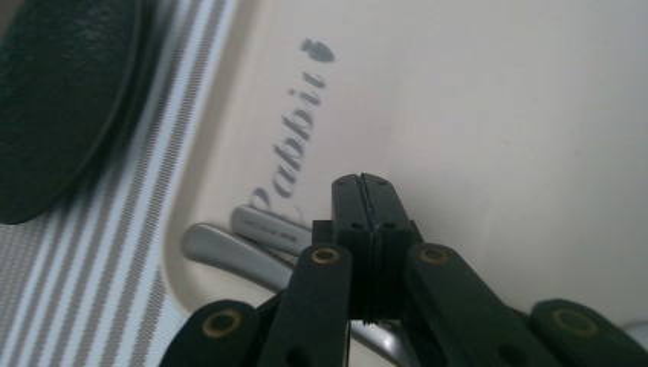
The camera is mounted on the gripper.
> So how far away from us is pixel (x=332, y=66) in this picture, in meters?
About 0.141 meters from the camera.
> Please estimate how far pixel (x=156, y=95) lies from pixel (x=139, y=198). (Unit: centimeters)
~6.3 centimeters
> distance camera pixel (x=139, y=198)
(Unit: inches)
The camera is 7.3 inches from pixel (x=139, y=198).
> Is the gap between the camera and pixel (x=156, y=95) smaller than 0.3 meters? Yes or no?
Yes
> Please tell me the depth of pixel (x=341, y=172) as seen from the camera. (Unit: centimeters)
I'd say 12.8 centimeters.
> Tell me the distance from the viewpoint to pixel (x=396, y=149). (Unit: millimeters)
Looks like 120 millimeters.
